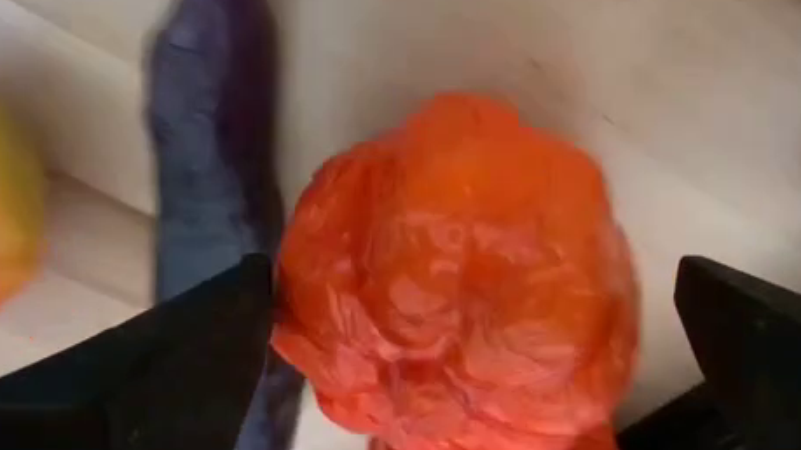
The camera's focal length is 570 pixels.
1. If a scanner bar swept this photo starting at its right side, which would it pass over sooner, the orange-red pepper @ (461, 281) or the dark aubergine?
The orange-red pepper.
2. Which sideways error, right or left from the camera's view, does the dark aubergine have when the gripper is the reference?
Left.
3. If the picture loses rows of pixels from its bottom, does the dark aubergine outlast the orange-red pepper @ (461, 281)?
Yes.
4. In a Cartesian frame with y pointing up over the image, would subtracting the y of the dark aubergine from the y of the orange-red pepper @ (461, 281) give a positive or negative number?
Negative.
